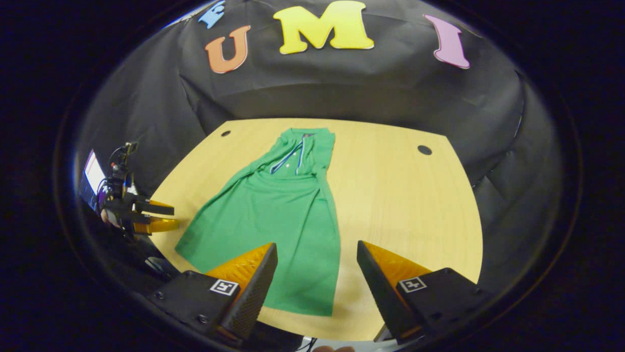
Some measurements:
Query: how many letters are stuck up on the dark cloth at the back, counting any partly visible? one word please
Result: four
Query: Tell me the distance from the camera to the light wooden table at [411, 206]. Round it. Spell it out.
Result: thirty centimetres
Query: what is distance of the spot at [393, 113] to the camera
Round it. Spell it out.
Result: fifty-four centimetres
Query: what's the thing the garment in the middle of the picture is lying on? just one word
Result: table
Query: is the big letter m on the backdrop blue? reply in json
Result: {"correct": false, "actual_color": "yellow"}
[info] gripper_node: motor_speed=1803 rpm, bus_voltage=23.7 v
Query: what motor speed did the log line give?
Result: 1803 rpm
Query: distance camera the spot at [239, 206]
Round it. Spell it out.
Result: thirty-six centimetres
